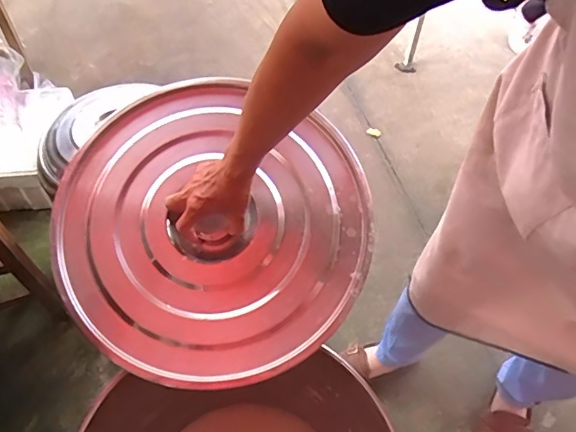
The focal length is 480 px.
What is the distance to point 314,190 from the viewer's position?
2.385 feet

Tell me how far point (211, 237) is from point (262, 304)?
4.90 inches

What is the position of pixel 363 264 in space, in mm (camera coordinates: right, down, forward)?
(108, 69, 702)

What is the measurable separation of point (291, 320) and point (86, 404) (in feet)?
2.48

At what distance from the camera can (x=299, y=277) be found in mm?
692

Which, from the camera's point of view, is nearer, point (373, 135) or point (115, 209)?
point (115, 209)

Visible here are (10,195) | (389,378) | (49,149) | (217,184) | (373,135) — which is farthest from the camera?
(373,135)

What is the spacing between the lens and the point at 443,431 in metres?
1.12

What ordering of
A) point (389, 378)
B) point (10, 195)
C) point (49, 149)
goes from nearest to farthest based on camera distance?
point (49, 149)
point (389, 378)
point (10, 195)

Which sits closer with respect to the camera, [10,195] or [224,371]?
[224,371]

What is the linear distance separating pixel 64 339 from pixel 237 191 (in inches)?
34.81

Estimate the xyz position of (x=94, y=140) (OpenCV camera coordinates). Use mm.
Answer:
(-302, -117, 735)

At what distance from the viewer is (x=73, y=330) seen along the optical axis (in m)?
1.25

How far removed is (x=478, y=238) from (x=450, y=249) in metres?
0.05

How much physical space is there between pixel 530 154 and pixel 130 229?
0.54m

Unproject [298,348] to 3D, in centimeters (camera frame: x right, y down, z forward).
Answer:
(1.3, 18.0, 65.7)

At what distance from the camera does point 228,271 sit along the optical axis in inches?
27.47

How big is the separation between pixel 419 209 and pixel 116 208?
1097 mm

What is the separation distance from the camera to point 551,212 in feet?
1.63

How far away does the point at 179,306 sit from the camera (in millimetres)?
690

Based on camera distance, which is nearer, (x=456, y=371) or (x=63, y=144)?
(x=63, y=144)

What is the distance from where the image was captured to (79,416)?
1134mm

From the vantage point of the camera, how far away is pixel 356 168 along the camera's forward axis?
743mm
